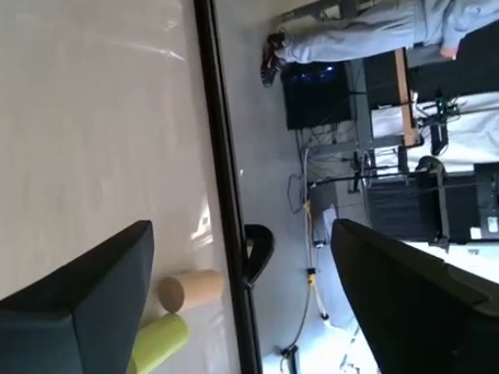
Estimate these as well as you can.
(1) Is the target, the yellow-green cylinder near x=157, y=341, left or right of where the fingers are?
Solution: left
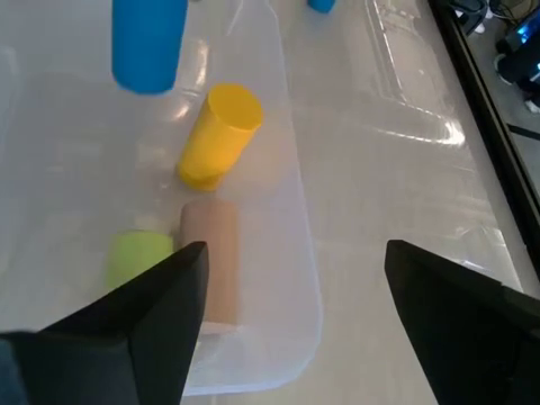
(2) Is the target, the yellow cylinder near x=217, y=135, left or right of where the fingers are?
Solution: left
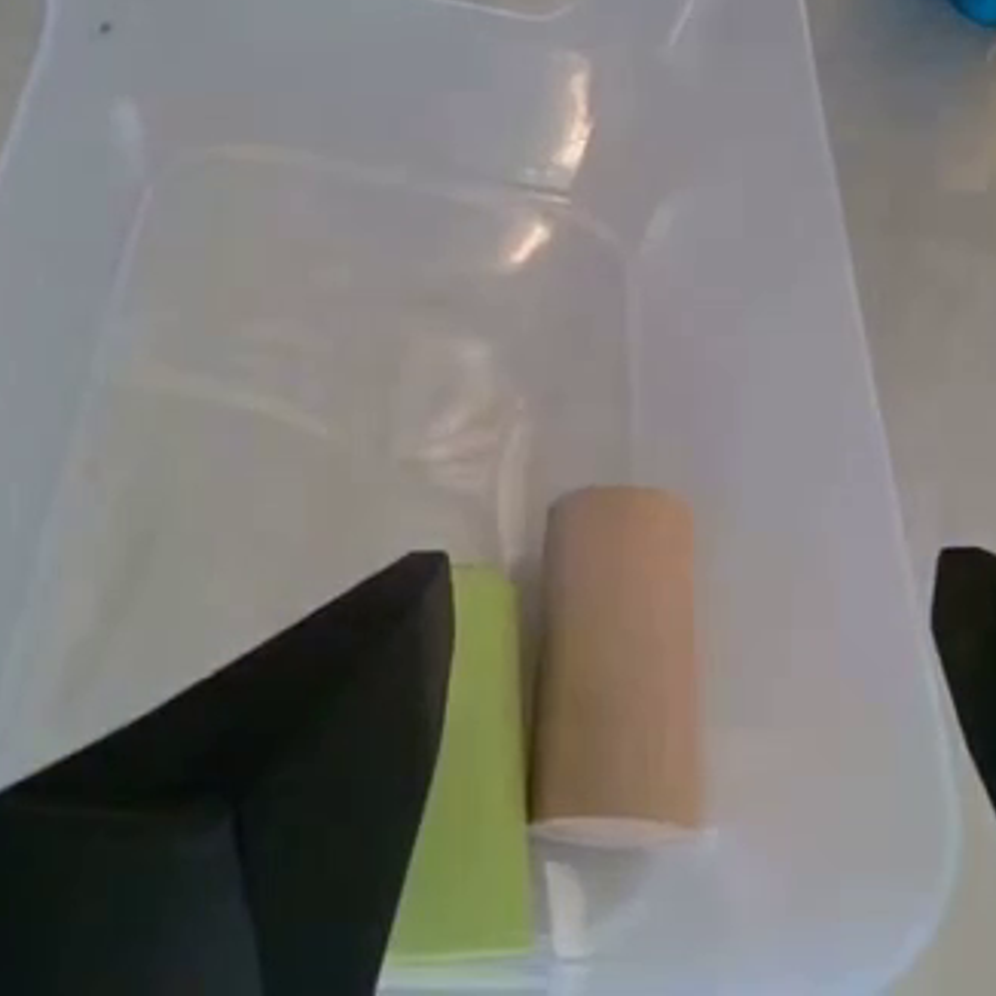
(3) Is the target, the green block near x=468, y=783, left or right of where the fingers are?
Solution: left
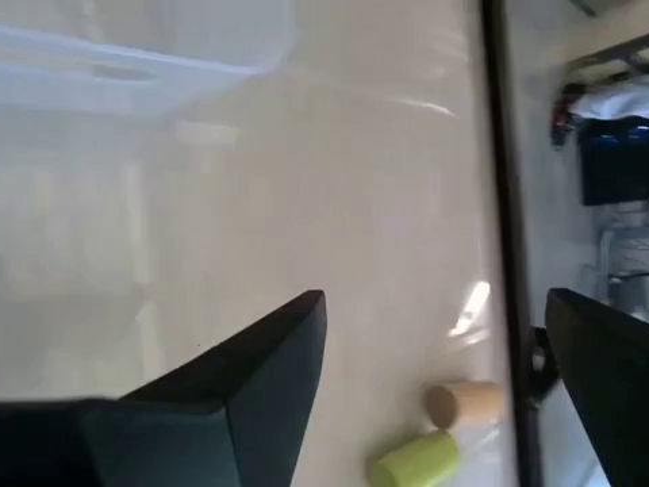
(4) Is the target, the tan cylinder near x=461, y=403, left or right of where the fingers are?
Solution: right
